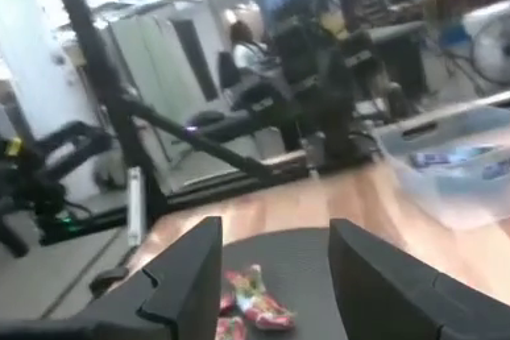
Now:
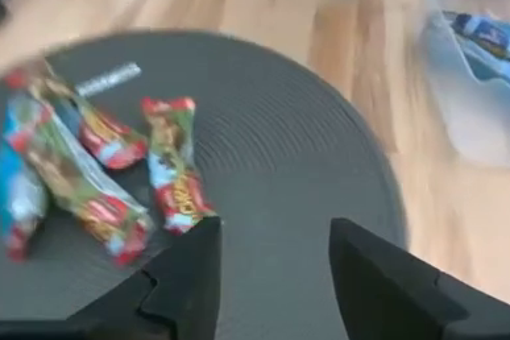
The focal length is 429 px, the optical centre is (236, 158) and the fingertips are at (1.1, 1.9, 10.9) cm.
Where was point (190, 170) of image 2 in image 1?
[265, 294]
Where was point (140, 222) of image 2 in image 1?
[239, 324]
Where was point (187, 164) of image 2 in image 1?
[263, 293]
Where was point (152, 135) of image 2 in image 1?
[235, 287]
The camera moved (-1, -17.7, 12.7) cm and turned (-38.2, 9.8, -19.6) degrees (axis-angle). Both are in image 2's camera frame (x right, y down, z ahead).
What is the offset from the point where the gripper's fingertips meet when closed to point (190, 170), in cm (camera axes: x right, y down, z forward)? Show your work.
Match in image 1: (265, 294)
Lens distortion: small
Corrected for the turn = (265, 294) rotated by (38.2, -9.8, 19.6) degrees = (193, -10)
Parallax in y = -10 - 170 = -180 px
Pixels from centre = -10 - 158 = -168 px
Depth = (focal length · move down - pixels from centre · move ahead) / parallax = (429 · (-17.7) - (-168) · 12.7) / (-180) = (-7593.3 - (-2133.6)) / (-180) = -5459.7 / (-180) = 30.3 cm
Right of the camera = (x - centre x) · depth / focal length = (190 - 236) · 30.3 / 429 = -3.2 cm
Down from the camera = (y - centre y) · depth / focal length = (170 - 158) · 30.3 / 429 = 0.8 cm
From the fingertips = (right, down, depth) - fingertips = (-3.2, 0.8, 30.3) - (1.1, 1.9, 10.9) = (-4.3, -1.1, 19.4) cm
Would the fingertips close on that exact spot? no
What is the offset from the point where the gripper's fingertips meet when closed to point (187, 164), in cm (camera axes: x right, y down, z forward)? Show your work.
Match in image 1: (263, 293)
Lens distortion: small
Corrected for the turn = (263, 293) rotated by (38.2, -9.8, 19.6) degrees = (191, -12)
Parallax in y = -12 - 164 = -176 px
Pixels from centre = -12 - 158 = -170 px
Depth = (focal length · move down - pixels from centre · move ahead) / parallax = (429 · (-17.7) - (-170) · 12.7) / (-176) = (-7593.3 - (-2159)) / (-176) = -5434.3 / (-176) = 30.9 cm
Right of the camera = (x - centre x) · depth / focal length = (187 - 236) · 30.9 / 429 = -3.5 cm
Down from the camera = (y - centre y) · depth / focal length = (164 - 158) · 30.9 / 429 = 0.4 cm
From the fingertips = (right, down, depth) - fingertips = (-3.5, 0.4, 30.9) - (1.1, 1.9, 10.9) = (-4.6, -1.5, 20.0) cm
Would the fingertips close on that exact spot? no
